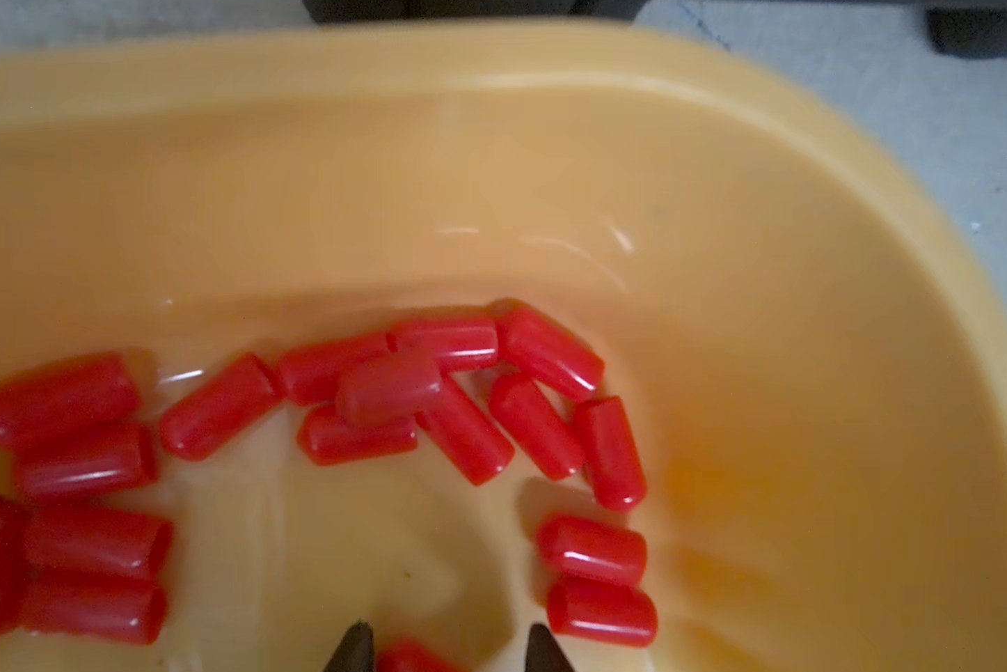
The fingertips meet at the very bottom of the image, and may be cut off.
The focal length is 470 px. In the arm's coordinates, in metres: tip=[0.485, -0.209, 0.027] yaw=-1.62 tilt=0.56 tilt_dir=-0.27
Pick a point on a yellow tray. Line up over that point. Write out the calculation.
Yellow tray: pixel (875, 342)
Spot straight below the gripper: (450, 643)
Gap right in the picture ~ 0.039 m
Gap up in the picture ~ 0.052 m
Picture right, in the arm's axes = (cos(yaw), sin(yaw)) = (cos(-1.62), sin(-1.62)) = (-0.049, -0.999)
Picture up, in the arm's axes = (-sin(yaw), cos(yaw)) = (0.999, -0.049)
Move = gap right * picture right + gap up * picture up = 0.039 * (-0.049, -0.999) + 0.052 * (0.999, -0.049) = (0.050, -0.042) m
New position = tip + move = (0.485, -0.209) + (0.050, -0.042) = (0.535, -0.251) m
Length of the move = sqrt(0.050**2 + (-0.042)**2) = 0.065 m
Already lined up (within 0.02 m)? 0.065 >= 0.02, so no
